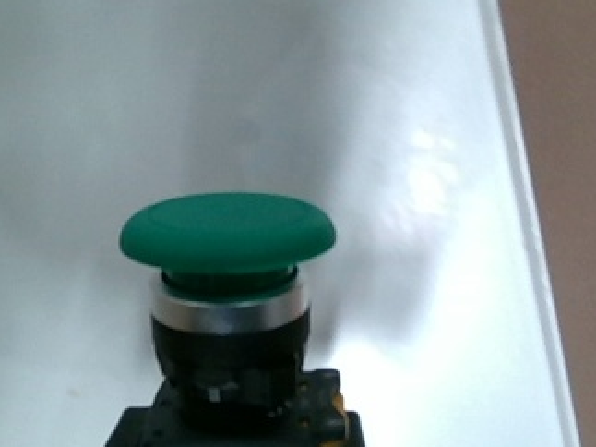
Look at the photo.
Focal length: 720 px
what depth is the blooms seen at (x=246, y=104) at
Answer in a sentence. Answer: I'd need a view that shows the blooms, and this one doesn't.
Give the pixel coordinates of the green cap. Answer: (x=229, y=235)
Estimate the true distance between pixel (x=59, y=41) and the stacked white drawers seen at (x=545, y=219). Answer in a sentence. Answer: I'd need a view that shows the stacked white drawers, and this one doesn't.
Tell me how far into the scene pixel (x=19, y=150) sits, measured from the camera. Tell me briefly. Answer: Depth: 0.19 metres.
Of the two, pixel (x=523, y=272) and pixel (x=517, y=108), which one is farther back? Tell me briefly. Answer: Farther: pixel (x=517, y=108)
